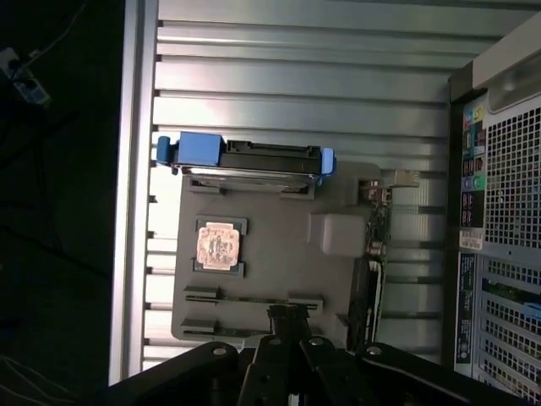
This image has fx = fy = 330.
depth reading for the spot at [350, 373]: 3 in
the spot at [232, 167] distance from lens: 9 in
distant one of the spot at [414, 186], the spot at [364, 175]: The spot at [364, 175]
the spot at [453, 141] distance from lens: 14 in
the spot at [212, 13] observed depth: 15 in
estimated depth of the spot at [265, 25]: 15 in
